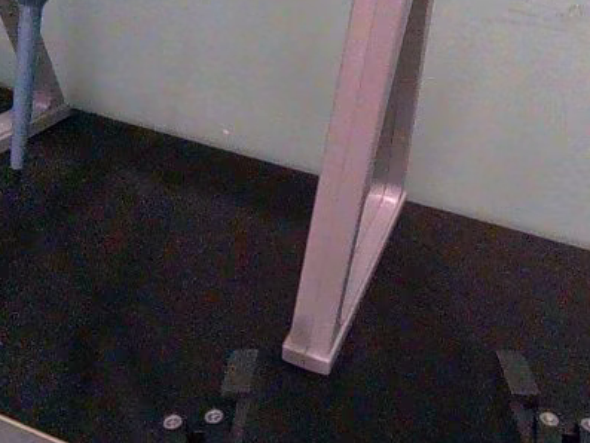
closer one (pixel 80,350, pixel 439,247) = pixel 80,350
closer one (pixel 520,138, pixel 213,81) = pixel 520,138
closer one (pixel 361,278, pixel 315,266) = pixel 315,266
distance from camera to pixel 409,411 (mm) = 283
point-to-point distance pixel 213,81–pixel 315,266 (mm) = 224
